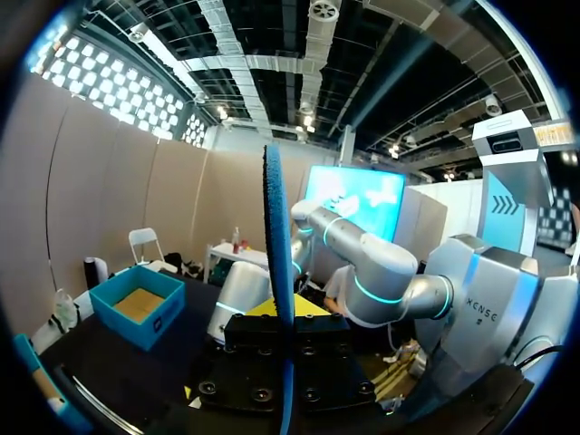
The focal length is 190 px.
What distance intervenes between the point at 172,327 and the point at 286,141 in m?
7.439

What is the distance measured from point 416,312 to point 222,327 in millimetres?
438

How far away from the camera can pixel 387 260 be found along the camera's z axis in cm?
32.9

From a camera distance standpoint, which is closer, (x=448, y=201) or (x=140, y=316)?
(x=140, y=316)

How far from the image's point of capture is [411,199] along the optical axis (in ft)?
6.750

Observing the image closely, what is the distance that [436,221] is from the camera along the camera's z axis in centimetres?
220.6

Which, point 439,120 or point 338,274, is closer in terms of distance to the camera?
point 338,274

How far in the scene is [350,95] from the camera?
4.245 meters

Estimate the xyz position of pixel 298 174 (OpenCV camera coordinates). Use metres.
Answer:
(0.126, -0.596, 2.361)

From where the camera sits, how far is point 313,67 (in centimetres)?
295.5

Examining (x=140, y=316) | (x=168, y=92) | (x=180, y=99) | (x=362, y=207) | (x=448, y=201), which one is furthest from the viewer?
(x=180, y=99)

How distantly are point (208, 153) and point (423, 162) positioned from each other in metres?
6.576

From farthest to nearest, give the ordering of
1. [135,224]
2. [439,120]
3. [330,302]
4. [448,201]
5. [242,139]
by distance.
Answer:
[242,139]
[439,120]
[448,201]
[135,224]
[330,302]

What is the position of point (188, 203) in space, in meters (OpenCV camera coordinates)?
(-1.458, -0.267, 2.503)

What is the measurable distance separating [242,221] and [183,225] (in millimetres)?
920

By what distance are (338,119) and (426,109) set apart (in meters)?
2.887

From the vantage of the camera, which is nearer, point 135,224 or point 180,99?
point 135,224

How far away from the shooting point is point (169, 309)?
2.013ft

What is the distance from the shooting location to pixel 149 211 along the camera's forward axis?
204.8cm

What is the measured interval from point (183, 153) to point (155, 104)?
3.816 metres

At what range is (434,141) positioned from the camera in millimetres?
4294

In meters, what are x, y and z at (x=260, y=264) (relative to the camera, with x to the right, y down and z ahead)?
(-0.276, 0.417, 1.844)

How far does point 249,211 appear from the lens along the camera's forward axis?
98.32 inches
